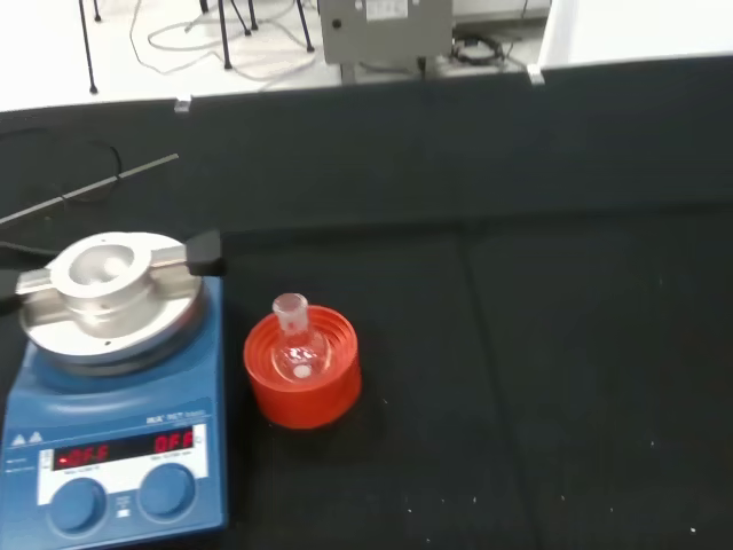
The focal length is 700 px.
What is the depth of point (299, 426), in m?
0.573
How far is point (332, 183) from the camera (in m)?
0.823
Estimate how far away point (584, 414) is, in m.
0.573
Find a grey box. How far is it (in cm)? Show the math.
Pixel: (362, 29)
Opposite edges: (323, 32), (451, 32)
Span in the image = 451 - 323 = 128 px
Real span ≈ 41.8 cm
Distance from the camera = focal length · real span / span in the image = 700 · 41.8 / 128 = 228.6 cm
